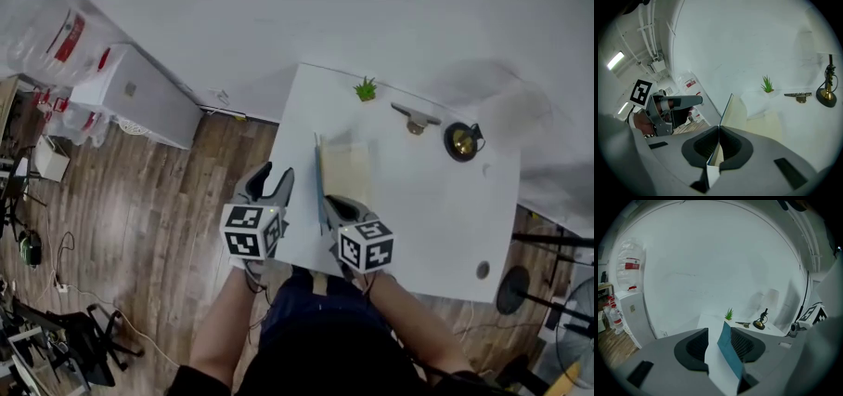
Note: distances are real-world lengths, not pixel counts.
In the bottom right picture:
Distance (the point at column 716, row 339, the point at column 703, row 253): 58 centimeters
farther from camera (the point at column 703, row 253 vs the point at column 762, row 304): the point at column 762, row 304
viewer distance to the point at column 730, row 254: 39 centimeters
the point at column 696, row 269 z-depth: 38 centimeters
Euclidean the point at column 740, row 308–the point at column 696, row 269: 49 centimeters
